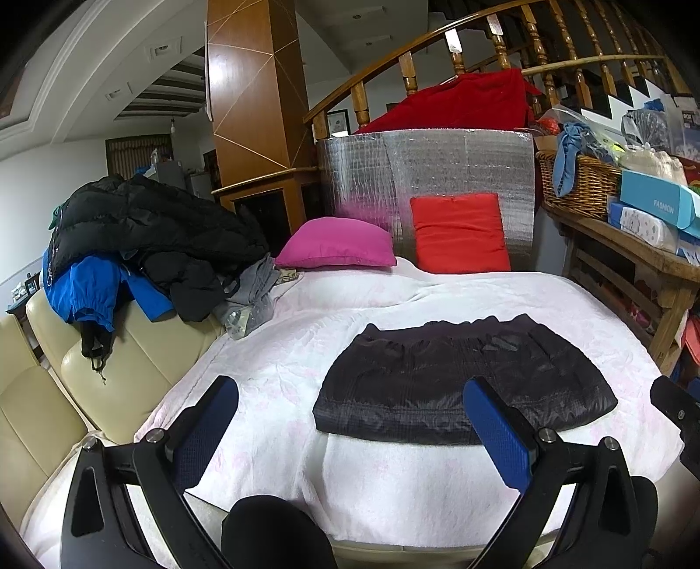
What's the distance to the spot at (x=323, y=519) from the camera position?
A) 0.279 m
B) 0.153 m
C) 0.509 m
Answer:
A) 0.279 m
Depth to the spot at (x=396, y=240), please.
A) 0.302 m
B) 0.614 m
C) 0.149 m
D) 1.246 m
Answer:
D) 1.246 m
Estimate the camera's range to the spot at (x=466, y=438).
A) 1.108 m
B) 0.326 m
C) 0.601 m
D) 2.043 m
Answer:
B) 0.326 m
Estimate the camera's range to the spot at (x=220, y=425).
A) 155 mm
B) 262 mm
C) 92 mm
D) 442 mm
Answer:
C) 92 mm
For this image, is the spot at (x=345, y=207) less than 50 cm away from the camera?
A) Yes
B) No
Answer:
B) No
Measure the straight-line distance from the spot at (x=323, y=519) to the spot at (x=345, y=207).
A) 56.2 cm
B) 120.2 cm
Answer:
B) 120.2 cm
